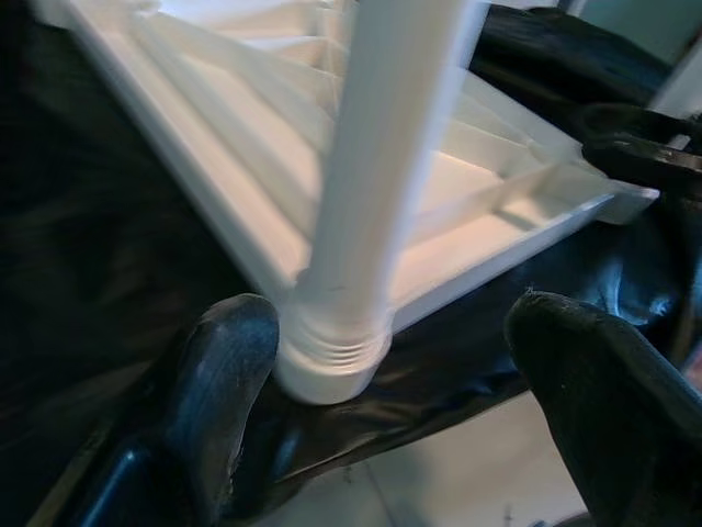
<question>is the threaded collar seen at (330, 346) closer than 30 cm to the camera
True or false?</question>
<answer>True.</answer>
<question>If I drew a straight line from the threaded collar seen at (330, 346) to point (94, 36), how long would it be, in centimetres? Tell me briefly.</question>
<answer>About 30.9 cm.</answer>
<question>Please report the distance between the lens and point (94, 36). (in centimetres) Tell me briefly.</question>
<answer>Its depth is about 33.0 cm.</answer>
